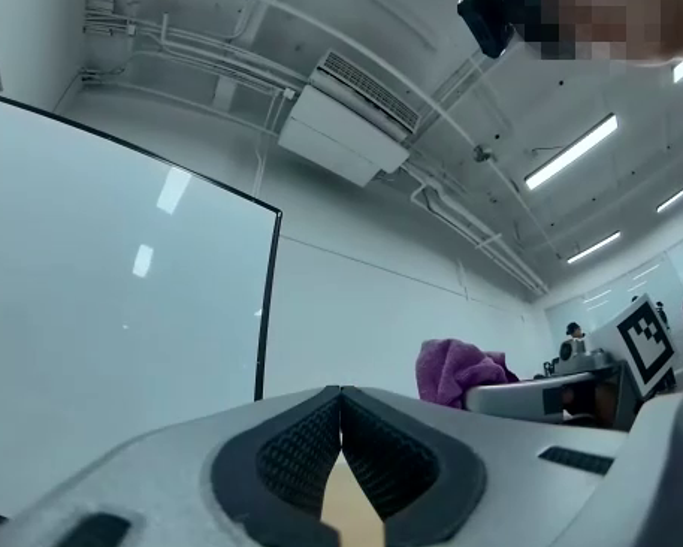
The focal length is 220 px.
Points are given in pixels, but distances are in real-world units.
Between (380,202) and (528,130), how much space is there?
2.13m

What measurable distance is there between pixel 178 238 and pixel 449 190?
7.850ft

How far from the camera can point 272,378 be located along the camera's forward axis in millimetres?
1128

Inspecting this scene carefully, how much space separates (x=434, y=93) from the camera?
175.7cm

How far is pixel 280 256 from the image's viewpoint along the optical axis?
1.46 meters

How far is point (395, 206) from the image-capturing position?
252.3cm

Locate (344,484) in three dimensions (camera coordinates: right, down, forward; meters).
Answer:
(0.014, 0.767, 0.641)

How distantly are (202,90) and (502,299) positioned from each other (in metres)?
4.75

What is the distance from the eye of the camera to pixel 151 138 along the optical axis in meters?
1.19

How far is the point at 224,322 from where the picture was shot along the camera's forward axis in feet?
1.59

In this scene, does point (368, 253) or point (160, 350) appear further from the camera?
point (368, 253)

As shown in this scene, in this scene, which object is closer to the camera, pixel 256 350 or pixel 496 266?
pixel 256 350

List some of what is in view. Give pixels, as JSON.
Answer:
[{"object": "whiteboard", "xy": [41, 302]}]

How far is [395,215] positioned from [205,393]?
2400 millimetres

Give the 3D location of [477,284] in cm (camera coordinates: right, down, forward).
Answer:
(192.7, 15.7, 293.8)

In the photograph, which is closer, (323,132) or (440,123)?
(323,132)

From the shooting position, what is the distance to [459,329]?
224.2 centimetres

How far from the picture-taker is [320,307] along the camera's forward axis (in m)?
1.47
